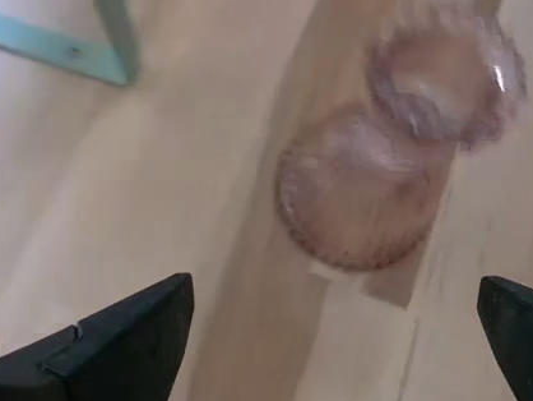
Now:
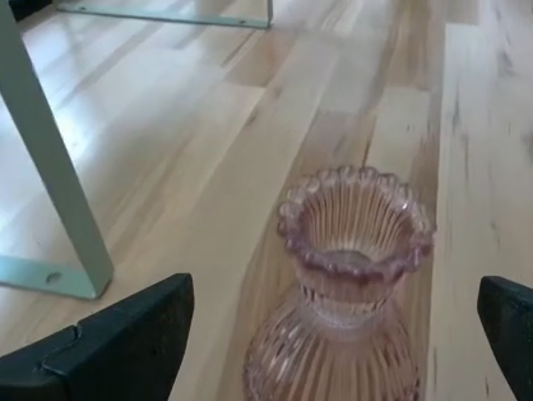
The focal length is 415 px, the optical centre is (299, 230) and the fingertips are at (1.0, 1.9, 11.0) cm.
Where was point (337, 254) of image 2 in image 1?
[409, 97]
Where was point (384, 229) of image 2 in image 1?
[466, 86]
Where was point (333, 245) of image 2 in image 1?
[409, 83]
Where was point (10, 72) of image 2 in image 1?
out of view
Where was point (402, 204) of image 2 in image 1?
[497, 74]
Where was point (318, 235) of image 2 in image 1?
[399, 69]
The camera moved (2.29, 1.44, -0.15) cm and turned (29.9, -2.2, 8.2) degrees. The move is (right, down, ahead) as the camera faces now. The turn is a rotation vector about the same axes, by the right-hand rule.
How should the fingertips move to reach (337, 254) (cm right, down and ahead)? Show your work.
In image 1: (409, 97)
Lens distortion: small
With the camera's turn undone = (409, 97) rotated by (-29.9, 2.2, -8.2) degrees = (418, 303)
Shift in x = 418 - 337 = 81 px
Pixels from centre = 418 - 299 = 119 px
Depth = (focal length * move right - pixels from centre * move ahead) / shift = (415 * 2.29 - 119 * (-0.15)) / 81 = (950.35 - (-17.85)) / 81 = 968.2 / 81 = 12.0 cm
Right of the camera = (x - centre x) * depth / focal length = (337 - 299) * 12.0 / 415 = 1.1 cm
Down from the camera = (y - centre y) * depth / focal length = (254 - 230) * 12.0 / 415 = 0.7 cm
From the fingertips = (right, down, depth) - fingertips = (1.1, 0.7, 12.0) - (1.0, 1.9, 11.0) = (0.1, -1.2, 1.0) cm
Between the fingers? maybe
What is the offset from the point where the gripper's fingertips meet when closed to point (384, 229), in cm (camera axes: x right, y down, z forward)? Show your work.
In image 1: (466, 86)
Lens distortion: small
With the camera's turn undone = (466, 86) rotated by (-29.9, 2.2, -8.2) degrees = (470, 285)
Shift in x = 470 - 384 = 86 px
Pixels from centre = 470 - 299 = 171 px
Depth = (focal length * move right - pixels from centre * move ahead) / shift = (415 * 2.29 - 171 * (-0.15)) / 86 = (950.35 - (-25.65)) / 86 = 976 / 86 = 11.3 cm
Right of the camera = (x - centre x) * depth / focal length = (384 - 299) * 11.3 / 415 = 2.3 cm
Down from the camera = (y - centre y) * depth / focal length = (229 - 230) * 11.3 / 415 = 0.0 cm
From the fingertips = (right, down, depth) - fingertips = (2.3, 0.0, 11.3) - (1.0, 1.9, 11.0) = (1.3, -1.9, 0.3) cm
Between the fingers? maybe
